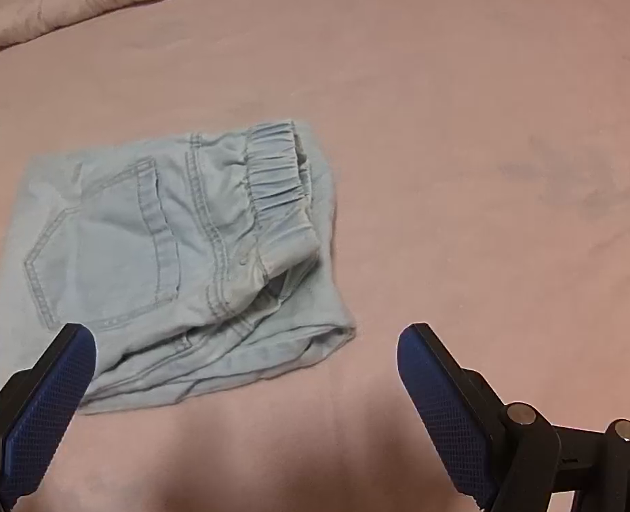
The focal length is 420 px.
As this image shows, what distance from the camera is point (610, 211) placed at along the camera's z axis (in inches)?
9.99

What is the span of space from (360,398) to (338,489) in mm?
48

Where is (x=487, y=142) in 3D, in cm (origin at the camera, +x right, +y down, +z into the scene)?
(13.8, -8.5, 30.2)

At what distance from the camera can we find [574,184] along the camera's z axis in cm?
27.0

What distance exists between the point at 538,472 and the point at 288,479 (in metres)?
0.148

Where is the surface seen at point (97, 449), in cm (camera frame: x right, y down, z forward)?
(-11.4, 11.1, 19.2)

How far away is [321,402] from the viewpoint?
206mm

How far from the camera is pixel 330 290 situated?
0.219 m

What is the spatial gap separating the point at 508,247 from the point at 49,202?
0.323 metres

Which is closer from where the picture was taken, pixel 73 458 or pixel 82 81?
pixel 73 458

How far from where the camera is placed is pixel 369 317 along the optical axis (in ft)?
0.760

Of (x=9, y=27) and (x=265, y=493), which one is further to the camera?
(x=9, y=27)

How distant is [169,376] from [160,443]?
38 mm

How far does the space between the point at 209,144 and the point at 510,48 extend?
0.348 m

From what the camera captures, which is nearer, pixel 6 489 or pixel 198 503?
pixel 6 489

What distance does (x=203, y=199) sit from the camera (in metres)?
0.233

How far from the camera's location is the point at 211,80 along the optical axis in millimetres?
392

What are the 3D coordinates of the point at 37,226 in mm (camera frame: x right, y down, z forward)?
(-202, -18, 260)

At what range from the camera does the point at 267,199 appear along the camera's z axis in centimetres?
21.9

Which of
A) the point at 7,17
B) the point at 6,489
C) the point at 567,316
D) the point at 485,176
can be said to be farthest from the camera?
the point at 7,17

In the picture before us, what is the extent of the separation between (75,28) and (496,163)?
67.4 cm

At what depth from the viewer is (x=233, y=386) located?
0.700ft

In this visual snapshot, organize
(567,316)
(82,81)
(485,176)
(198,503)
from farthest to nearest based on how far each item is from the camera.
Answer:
(82,81), (485,176), (567,316), (198,503)
